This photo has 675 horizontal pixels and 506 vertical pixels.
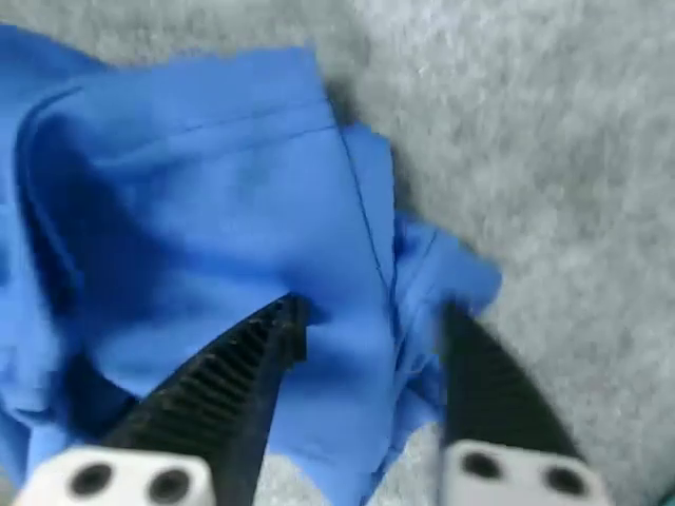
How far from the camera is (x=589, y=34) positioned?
11.9cm

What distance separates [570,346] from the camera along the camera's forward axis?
0.164 meters

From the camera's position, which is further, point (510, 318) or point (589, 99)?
point (510, 318)

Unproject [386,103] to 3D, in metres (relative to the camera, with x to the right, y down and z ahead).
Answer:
(0.015, -0.039, 0.131)

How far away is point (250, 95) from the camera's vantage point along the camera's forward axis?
0.125 metres

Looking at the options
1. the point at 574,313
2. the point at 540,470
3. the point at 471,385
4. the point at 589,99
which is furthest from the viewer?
the point at 574,313

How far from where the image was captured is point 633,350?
16.3 cm

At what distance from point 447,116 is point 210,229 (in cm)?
7.4

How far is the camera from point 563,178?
0.137 metres

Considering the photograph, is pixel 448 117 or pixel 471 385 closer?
pixel 471 385

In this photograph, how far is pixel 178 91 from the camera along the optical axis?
12.4 centimetres

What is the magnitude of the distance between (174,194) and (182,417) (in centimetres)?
6.9

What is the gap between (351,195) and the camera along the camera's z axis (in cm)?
13.3

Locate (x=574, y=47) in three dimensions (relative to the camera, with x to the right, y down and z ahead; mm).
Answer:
(61, -50, 121)

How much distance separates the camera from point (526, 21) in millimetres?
119

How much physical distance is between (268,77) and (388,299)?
0.071 metres

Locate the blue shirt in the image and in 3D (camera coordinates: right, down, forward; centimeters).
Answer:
[211,180], at (-3.3, -1.8, 13.4)

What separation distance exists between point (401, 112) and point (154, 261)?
8.5cm
